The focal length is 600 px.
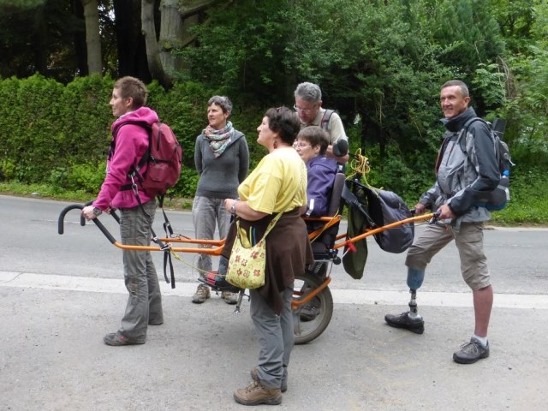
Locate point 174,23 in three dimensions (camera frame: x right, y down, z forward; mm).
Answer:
(-2745, -5008, 16547)

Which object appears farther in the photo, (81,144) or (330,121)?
(81,144)

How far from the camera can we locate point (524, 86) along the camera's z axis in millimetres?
15328

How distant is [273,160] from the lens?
11.8ft

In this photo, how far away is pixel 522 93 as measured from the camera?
15391 millimetres

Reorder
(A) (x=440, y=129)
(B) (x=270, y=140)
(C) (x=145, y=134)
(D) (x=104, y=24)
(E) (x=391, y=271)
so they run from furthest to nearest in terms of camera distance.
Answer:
(D) (x=104, y=24), (A) (x=440, y=129), (E) (x=391, y=271), (C) (x=145, y=134), (B) (x=270, y=140)

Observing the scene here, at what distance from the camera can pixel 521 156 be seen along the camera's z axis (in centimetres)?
1588

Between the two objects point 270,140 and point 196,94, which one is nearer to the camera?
point 270,140

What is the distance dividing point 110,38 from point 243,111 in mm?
12160

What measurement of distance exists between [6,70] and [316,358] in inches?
831

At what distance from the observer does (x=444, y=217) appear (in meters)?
4.39

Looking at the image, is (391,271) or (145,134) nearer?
(145,134)

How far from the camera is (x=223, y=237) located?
5980 millimetres

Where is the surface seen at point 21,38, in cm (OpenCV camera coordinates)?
(-853, -564, 2034)

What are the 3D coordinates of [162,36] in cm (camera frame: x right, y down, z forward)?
(-312, -472, 1678)

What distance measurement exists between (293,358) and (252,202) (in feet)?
5.05

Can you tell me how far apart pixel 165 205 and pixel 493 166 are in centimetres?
1060

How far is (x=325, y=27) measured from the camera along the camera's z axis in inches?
582

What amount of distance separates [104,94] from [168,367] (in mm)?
12461

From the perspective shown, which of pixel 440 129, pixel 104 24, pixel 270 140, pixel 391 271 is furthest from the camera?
pixel 104 24

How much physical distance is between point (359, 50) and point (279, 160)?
12.0 meters

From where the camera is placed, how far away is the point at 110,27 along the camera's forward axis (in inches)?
968

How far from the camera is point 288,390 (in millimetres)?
4012
